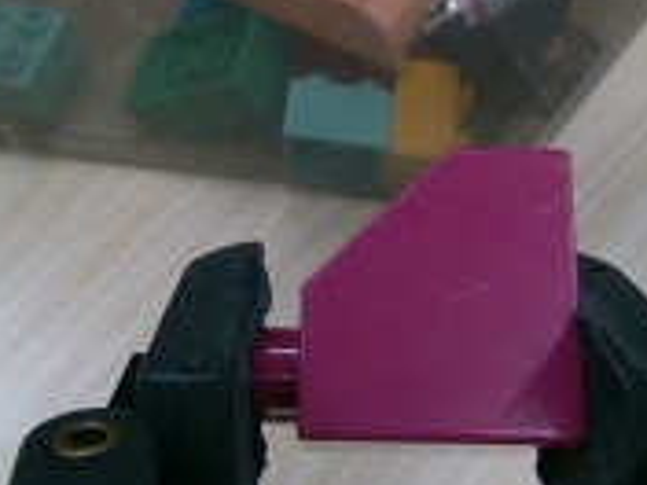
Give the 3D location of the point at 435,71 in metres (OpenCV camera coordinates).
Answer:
(0.028, -0.042, 0.199)

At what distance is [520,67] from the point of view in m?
0.196

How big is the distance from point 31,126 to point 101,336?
6.8cm

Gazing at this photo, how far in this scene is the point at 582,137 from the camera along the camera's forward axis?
0.283 metres

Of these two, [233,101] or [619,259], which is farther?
[619,259]

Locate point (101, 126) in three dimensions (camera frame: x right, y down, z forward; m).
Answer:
(-0.067, -0.035, 0.242)

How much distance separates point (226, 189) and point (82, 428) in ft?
0.647

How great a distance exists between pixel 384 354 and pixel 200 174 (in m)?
0.188

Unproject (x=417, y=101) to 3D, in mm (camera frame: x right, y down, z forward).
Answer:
(25, -37, 212)

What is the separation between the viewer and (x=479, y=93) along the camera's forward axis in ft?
0.682

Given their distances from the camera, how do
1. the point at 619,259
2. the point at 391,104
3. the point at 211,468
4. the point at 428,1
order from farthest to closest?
the point at 619,259 > the point at 391,104 > the point at 428,1 > the point at 211,468

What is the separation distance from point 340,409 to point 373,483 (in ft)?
0.487

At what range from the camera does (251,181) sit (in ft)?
0.877

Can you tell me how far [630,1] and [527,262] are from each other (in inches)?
4.06

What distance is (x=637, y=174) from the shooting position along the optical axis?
0.277m

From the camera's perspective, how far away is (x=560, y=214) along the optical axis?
0.094 m

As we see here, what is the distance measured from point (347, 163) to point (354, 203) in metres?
0.023

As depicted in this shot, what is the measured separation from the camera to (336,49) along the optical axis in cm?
19.3

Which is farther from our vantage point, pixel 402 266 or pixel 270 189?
pixel 270 189

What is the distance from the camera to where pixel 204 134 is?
239 millimetres

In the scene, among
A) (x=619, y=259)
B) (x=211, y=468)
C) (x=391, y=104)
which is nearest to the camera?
(x=211, y=468)

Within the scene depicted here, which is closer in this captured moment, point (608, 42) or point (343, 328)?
point (343, 328)

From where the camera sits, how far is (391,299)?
0.091 metres
